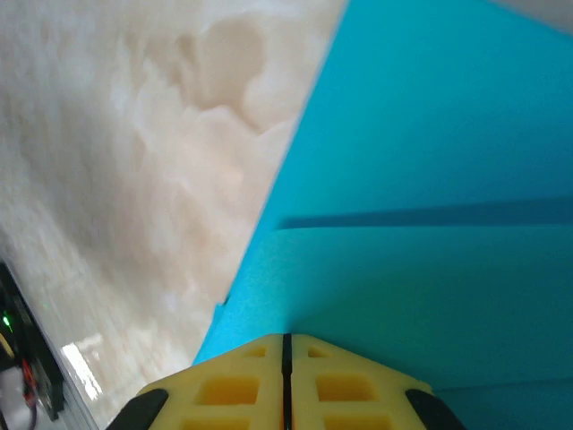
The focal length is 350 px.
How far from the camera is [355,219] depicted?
0.251ft

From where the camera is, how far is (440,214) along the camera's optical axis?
6.5cm

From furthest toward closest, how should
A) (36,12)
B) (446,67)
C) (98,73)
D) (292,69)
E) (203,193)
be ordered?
(36,12)
(98,73)
(203,193)
(292,69)
(446,67)

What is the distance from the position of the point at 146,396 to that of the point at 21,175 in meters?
0.295

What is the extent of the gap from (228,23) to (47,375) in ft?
1.203

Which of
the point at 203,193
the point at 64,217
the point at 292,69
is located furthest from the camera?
the point at 64,217

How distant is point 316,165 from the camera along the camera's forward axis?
0.264ft

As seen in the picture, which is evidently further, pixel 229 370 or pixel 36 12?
pixel 36 12

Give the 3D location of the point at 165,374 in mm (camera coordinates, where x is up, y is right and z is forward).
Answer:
(-74, -58, 167)

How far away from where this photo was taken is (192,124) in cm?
11.5

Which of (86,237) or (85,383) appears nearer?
(86,237)

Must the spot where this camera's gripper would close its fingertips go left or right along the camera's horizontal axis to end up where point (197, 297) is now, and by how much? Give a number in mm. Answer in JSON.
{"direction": "left", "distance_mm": 34}

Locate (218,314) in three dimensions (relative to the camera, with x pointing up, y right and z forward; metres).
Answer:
(-0.033, -0.023, 0.122)

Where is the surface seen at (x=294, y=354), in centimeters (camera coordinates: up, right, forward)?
(-3.0, 0.2, 7.7)

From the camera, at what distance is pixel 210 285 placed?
12.6 centimetres

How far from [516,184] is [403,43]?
32 millimetres

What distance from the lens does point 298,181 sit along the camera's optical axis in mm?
84

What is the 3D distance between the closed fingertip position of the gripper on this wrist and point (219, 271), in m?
0.040

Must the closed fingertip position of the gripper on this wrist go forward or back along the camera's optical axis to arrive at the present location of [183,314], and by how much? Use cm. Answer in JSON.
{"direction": "forward", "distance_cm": 5.0}

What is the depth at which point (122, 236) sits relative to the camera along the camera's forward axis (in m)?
0.169

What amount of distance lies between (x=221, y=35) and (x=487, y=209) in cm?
8.2

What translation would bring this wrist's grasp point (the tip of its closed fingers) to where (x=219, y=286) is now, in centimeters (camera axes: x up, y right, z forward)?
(1.2, -2.4, 2.9)

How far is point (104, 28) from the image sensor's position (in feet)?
0.467

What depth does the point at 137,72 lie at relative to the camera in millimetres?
132

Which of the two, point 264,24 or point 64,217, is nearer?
point 264,24

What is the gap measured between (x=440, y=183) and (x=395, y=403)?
0.039 m

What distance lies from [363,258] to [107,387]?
231mm
